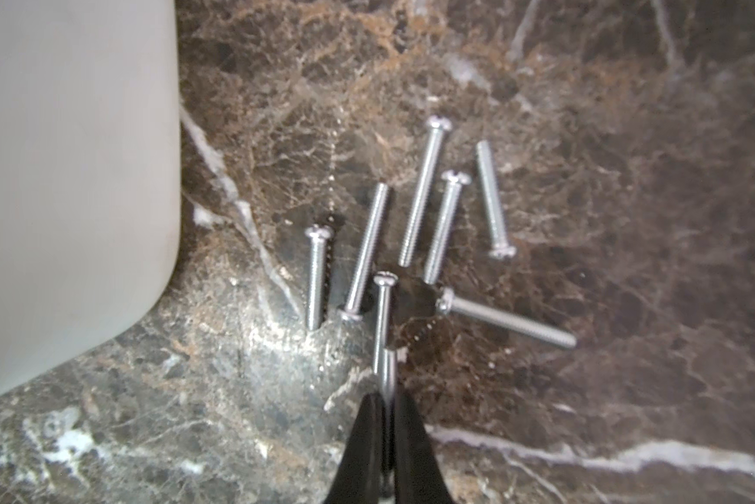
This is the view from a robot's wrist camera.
For a straight-on approach to the screw at pixel (382, 317), what lateral and vertical repositioning does the gripper need first in centimeters? Jog 0.1 cm to the left and 2.4 cm up.
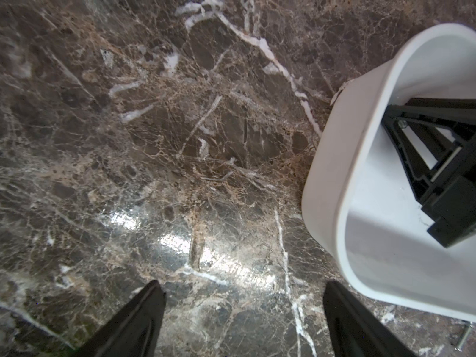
For a straight-on approach to the small bright screw at pixel (463, 337), what lateral and vertical repositioning does the gripper need first in centimeters? Jog 29.5 cm to the right and 21.3 cm down.
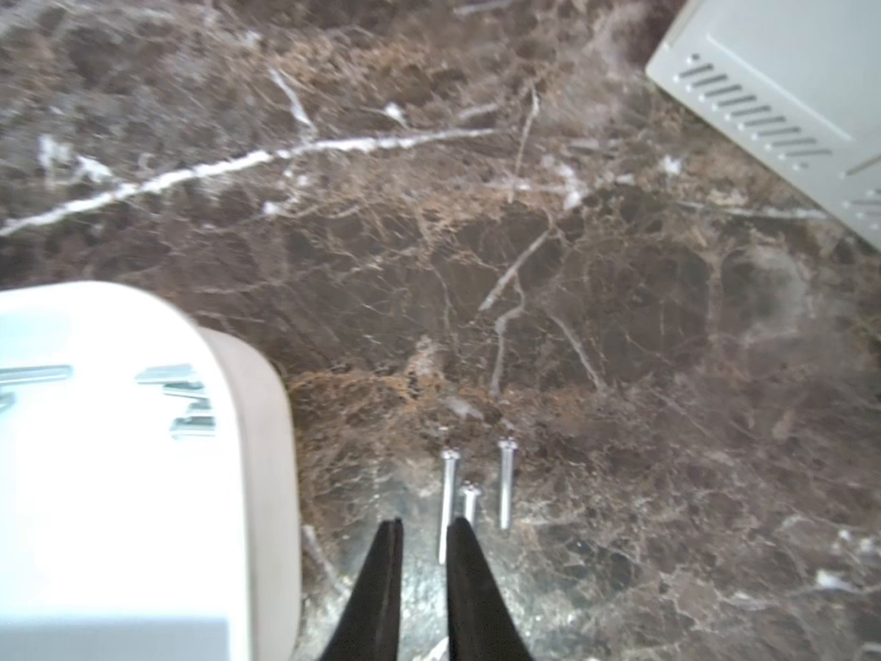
For a straight-on approach to the white slotted file organiser at pixel (808, 114), what lateral and vertical repositioning does the gripper need first in centimeters? Jog 13.8 cm to the right and 9.4 cm up.
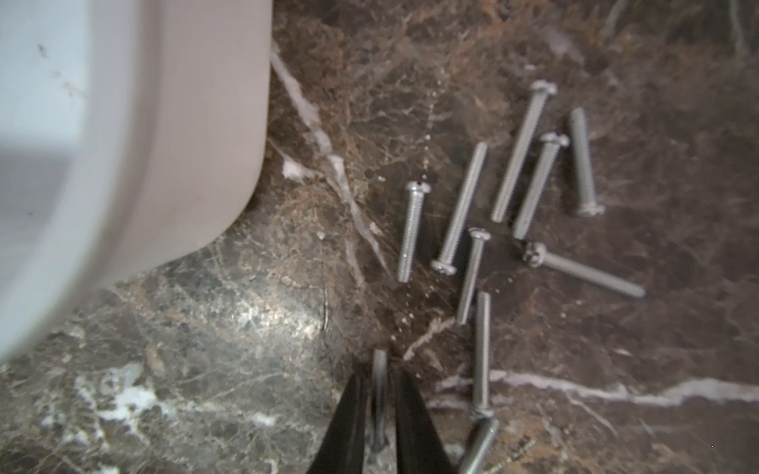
For a straight-on approach to the blurred screw at pixel (380, 394), what lateral and vertical repositioning does the gripper need first in centimeters? Jog 0.1 cm to the right and 0.9 cm down.
